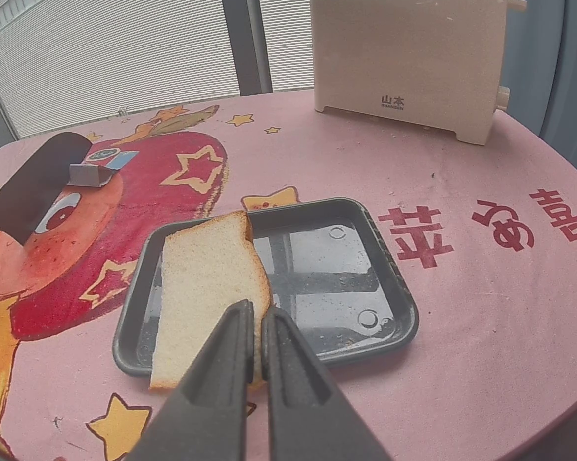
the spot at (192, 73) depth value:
73 centimeters.
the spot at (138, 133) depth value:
34 centimeters.
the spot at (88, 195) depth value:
24 centimeters.
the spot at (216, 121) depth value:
34 centimeters.
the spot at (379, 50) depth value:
22 centimeters.
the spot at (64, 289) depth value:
16 centimeters.
